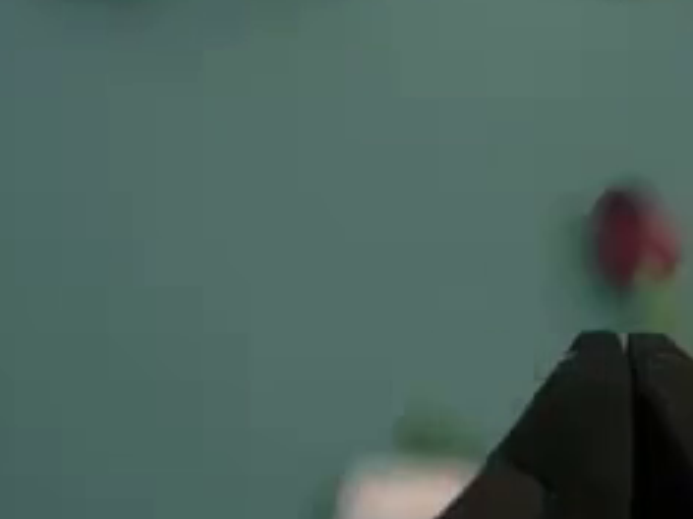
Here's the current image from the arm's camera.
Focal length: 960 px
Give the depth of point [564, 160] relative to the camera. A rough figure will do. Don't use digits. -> Forty-two centimetres
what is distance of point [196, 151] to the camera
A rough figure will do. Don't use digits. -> Thirty-three centimetres
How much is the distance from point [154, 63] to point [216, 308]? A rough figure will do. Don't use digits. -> Nine centimetres
